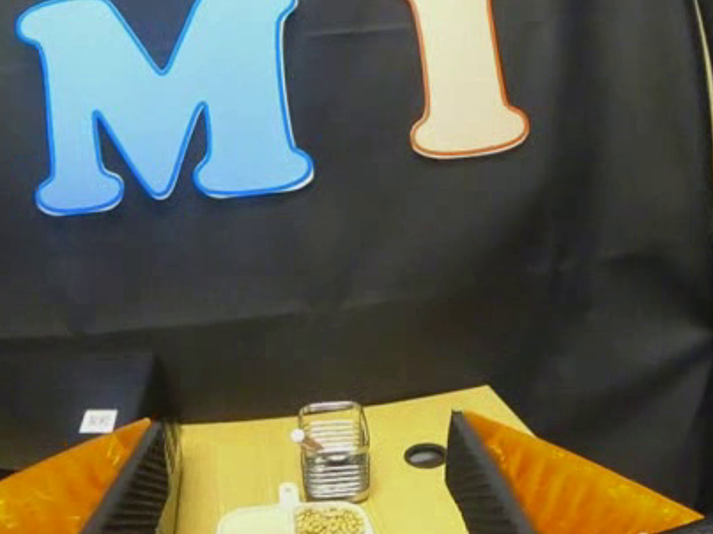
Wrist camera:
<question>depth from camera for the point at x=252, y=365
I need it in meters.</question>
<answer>~0.722 m</answer>
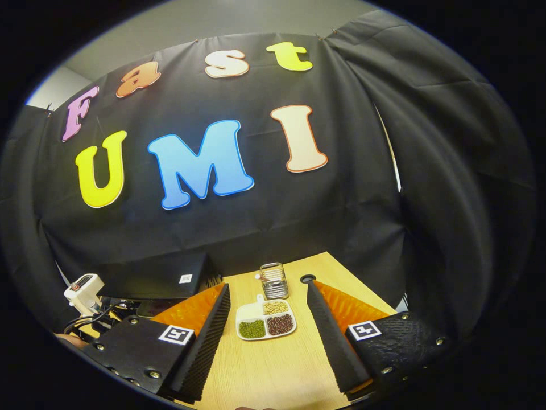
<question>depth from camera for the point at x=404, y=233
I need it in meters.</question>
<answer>~0.666 m</answer>
